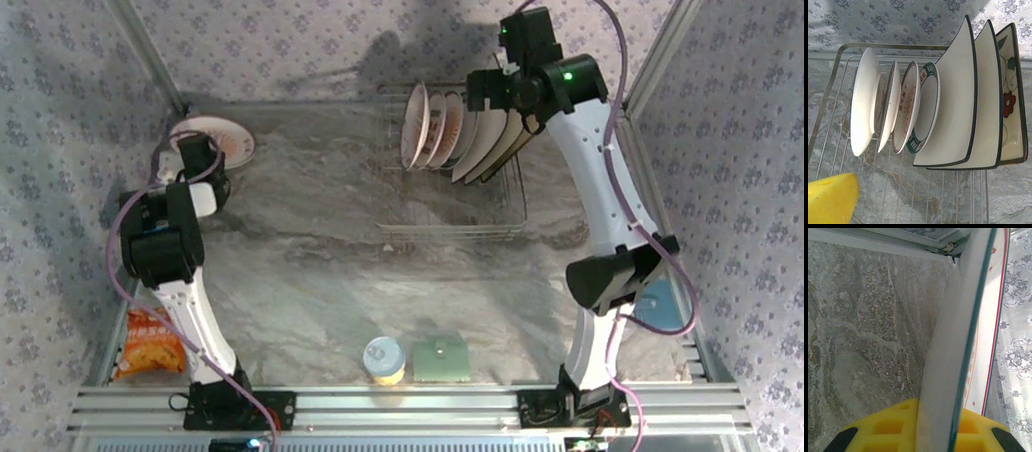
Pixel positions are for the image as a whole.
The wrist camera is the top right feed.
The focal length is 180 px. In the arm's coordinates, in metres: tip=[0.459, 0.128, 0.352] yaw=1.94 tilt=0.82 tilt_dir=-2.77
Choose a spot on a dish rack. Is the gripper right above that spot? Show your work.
Dish rack: pixel (828, 93)
Where the gripper would land: (948, 183)
Gap right in the image ≈ -0.235 m
Gap up in the image ≈ 0.171 m
Image right, in the arm's axes = (cos(yaw), sin(yaw)) = (cos(1.94), sin(1.94)) = (-0.361, 0.933)
Image up, in the arm's axes = (-sin(yaw), cos(yaw)) = (-0.933, -0.361)
Move = gap right * image right + gap up * image up = -0.235 * (-0.361, 0.933) + 0.171 * (-0.933, -0.361) = (-0.075, -0.281) m
Target = tip + move = (0.459, 0.128) + (-0.075, -0.281) = (0.384, -0.153) m
Length of the move = sqrt((-0.075)^2 + (-0.281)^2) = 0.291 m
Lined up (within 0.02 m)? 0.291 >= 0.02, so no
